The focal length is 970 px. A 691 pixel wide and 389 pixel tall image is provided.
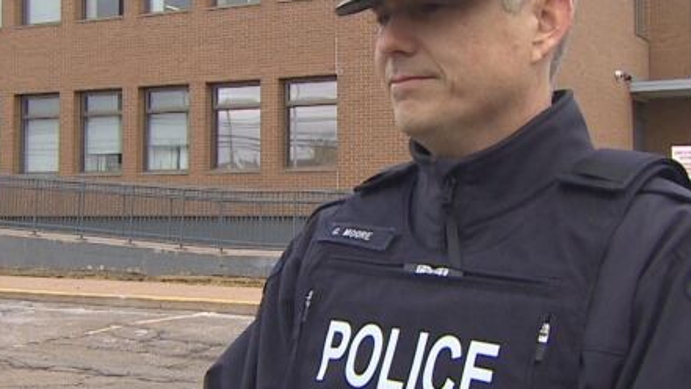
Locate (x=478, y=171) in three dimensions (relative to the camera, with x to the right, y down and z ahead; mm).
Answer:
(227, -39, 1653)

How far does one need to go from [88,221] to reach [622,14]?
13.4 meters

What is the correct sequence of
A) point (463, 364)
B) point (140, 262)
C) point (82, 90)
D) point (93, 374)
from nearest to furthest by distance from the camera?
point (463, 364) < point (93, 374) < point (140, 262) < point (82, 90)

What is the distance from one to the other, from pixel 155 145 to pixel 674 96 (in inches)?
522

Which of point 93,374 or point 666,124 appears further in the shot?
point 666,124

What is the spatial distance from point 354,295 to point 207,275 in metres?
16.1

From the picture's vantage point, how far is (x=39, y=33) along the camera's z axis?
74.7 feet

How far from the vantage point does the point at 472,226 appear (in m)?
1.65

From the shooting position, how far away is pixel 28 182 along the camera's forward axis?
70.0ft

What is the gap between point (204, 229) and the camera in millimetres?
19688

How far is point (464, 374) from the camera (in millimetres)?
1510

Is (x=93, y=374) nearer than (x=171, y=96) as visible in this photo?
Yes

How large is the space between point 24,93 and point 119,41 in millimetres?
2954

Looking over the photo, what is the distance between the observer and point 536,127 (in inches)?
64.2

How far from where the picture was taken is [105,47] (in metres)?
22.0

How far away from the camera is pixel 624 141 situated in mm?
23521

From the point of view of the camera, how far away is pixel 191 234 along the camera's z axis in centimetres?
1975

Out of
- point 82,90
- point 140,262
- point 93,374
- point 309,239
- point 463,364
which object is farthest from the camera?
point 82,90

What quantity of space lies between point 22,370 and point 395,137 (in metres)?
11.3

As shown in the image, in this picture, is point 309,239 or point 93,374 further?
point 93,374

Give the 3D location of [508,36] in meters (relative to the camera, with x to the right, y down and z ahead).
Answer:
(0.28, -0.27, 1.66)

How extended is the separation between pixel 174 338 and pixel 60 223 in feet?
36.3

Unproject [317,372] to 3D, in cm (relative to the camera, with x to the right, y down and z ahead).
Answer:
(-5, 31, 174)
